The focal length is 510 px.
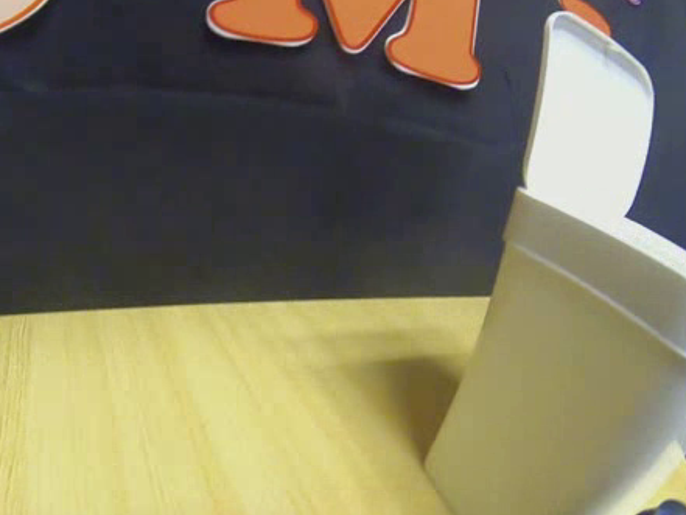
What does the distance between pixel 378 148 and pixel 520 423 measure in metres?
0.40

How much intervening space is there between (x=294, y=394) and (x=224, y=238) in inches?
8.80

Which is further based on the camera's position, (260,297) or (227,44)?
(260,297)

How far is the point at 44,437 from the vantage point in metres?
0.36

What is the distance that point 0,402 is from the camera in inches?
14.94

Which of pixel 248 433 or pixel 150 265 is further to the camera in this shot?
pixel 150 265

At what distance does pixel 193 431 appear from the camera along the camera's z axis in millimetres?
418

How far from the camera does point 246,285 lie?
644mm

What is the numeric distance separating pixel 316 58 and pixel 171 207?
0.26 m

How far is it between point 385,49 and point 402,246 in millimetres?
313

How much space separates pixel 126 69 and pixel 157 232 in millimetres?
216

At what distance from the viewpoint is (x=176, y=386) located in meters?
0.47

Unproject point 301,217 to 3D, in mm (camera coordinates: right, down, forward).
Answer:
(-50, -56, 625)

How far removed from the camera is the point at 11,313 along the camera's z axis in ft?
1.62

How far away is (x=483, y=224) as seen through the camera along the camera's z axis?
79.6cm

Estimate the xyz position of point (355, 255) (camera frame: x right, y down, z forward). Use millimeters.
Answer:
(18, -3, 703)

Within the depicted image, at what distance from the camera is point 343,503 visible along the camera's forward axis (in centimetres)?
41.0

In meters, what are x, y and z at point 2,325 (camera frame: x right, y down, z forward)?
(-0.403, 0.083, 0.487)

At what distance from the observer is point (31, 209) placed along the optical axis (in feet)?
1.47

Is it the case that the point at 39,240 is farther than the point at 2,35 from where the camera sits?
Yes

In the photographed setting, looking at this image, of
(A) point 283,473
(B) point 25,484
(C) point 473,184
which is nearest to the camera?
(B) point 25,484

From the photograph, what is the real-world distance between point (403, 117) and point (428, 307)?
33.8cm

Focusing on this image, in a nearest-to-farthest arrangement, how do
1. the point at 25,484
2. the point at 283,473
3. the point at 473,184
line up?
the point at 25,484, the point at 283,473, the point at 473,184
